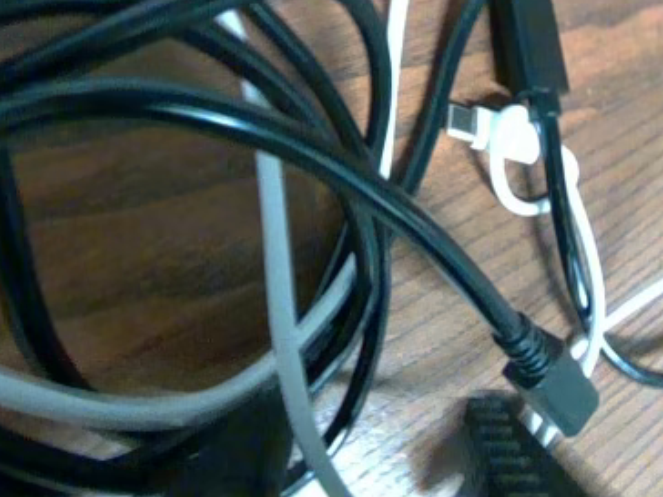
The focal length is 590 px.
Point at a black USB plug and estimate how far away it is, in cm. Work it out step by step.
Pixel: (525, 30)
Edges: (492, 37), (557, 24)
Span in pixels = sqrt((557 - 492)^2 + (37 - 24)^2) = 66 px
Actual span ≈ 1.6 cm
Depth = focal length * actual span / span in pixels = 590 * 1.6 / 66 = 14.3 cm
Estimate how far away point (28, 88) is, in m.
0.073
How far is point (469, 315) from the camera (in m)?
0.140
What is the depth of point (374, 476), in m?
0.129
